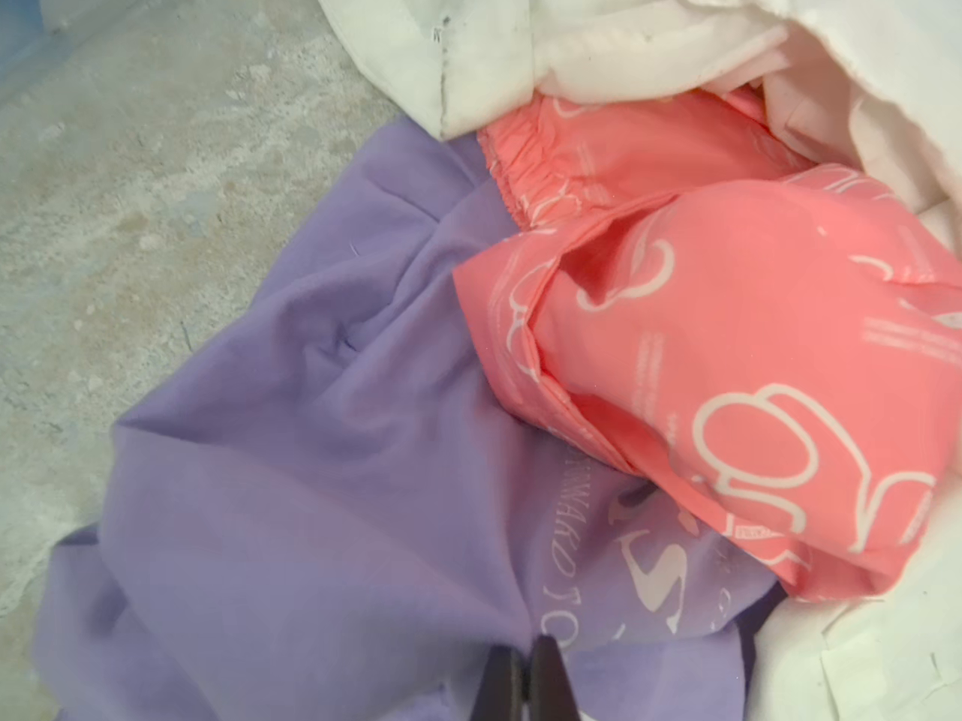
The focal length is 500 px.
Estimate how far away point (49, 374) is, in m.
0.196
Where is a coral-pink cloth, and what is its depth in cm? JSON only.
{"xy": [737, 333], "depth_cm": 10.9}
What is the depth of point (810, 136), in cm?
22.3
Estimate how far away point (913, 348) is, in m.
0.109
